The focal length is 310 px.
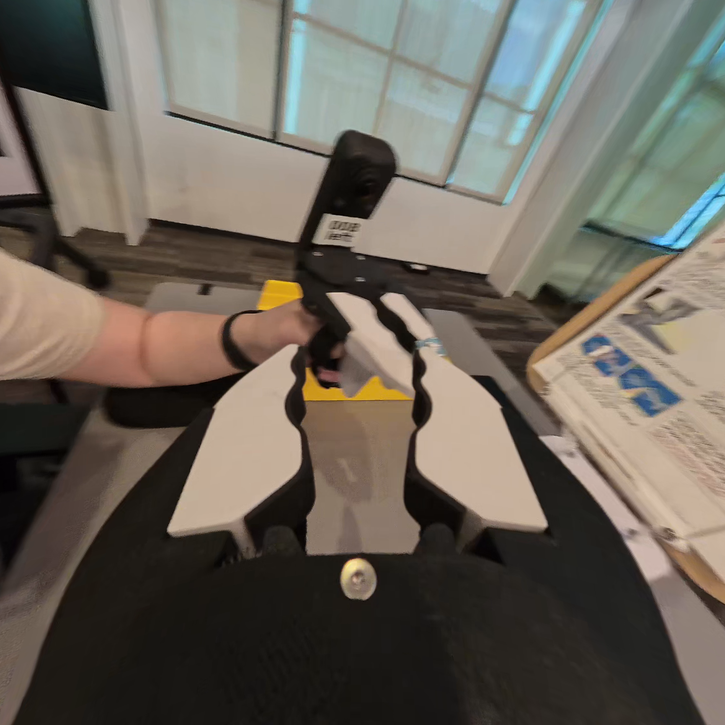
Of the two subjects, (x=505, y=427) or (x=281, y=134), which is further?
(x=281, y=134)

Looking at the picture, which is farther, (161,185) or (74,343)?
(161,185)

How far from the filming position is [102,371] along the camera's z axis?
1.185 feet

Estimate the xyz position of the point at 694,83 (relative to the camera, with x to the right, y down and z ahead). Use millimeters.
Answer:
(2982, -2508, 2773)

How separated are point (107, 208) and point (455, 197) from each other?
2758 mm

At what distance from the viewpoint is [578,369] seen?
0.418 meters

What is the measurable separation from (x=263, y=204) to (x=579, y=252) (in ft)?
11.477

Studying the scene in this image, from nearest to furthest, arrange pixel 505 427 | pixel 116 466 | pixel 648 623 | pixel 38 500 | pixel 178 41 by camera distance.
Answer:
1. pixel 648 623
2. pixel 505 427
3. pixel 116 466
4. pixel 38 500
5. pixel 178 41

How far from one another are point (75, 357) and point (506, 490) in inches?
16.82

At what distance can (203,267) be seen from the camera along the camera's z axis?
214.7cm

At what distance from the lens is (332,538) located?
0.349 m

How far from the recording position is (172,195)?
2350mm

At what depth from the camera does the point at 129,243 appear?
213.4cm

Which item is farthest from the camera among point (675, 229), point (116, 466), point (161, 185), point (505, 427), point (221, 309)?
point (675, 229)

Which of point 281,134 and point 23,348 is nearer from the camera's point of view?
point 23,348

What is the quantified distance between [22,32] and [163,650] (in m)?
1.498

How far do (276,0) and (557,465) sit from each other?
9.752ft

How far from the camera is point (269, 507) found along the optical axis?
0.065 metres

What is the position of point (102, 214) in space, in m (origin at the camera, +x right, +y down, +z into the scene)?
(-1.787, -1.021, 2.135)

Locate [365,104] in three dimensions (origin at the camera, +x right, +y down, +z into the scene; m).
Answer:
(0.025, -1.952, 2.346)

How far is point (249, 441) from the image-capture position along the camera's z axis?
0.081 m

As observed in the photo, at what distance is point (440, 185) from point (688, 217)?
3.480 meters

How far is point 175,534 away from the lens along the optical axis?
0.061m
